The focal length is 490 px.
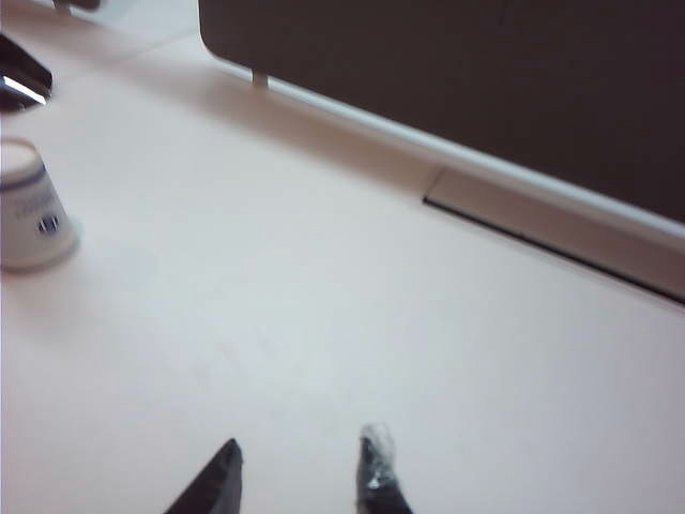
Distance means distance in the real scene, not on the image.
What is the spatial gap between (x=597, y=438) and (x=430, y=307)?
0.549 ft

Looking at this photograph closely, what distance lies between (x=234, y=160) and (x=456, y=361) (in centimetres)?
35.2

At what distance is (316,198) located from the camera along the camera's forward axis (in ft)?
1.82

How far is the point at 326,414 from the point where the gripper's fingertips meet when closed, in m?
0.28

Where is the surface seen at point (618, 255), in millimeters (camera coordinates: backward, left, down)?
(-556, -306, 0)

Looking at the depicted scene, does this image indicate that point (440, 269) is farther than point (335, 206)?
No

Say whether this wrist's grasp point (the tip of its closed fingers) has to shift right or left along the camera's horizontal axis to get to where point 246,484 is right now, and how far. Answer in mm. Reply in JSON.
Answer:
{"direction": "left", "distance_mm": 57}

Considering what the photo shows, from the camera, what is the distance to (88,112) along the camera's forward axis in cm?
61.6

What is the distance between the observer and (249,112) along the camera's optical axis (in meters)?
0.68

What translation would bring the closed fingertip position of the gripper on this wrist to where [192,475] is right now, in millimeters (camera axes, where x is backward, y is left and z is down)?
(-222, 93, 106)

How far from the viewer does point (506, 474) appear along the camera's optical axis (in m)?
0.35

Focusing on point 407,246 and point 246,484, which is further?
point 407,246

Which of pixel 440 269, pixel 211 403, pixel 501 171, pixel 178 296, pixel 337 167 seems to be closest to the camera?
pixel 211 403

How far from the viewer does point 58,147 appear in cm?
55.4

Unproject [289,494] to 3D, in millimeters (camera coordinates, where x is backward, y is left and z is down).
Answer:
(-318, 38, 155)

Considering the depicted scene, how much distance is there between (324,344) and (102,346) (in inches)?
6.79

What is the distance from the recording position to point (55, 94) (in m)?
0.64

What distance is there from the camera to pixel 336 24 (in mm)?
617

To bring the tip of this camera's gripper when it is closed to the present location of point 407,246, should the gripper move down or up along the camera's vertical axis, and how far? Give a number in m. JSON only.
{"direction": "up", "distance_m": 0.046}

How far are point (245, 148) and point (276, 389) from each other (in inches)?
13.52

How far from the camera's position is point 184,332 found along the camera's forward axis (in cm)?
39.6

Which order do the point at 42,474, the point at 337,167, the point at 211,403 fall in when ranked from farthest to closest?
the point at 337,167 > the point at 211,403 > the point at 42,474

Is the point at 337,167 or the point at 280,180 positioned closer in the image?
the point at 280,180

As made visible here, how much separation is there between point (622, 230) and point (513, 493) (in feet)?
1.27

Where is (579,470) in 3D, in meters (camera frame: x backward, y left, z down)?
(-0.359, -0.170, 0.158)

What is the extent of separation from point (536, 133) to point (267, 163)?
1.074 feet

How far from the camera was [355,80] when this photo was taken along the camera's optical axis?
2.138 feet
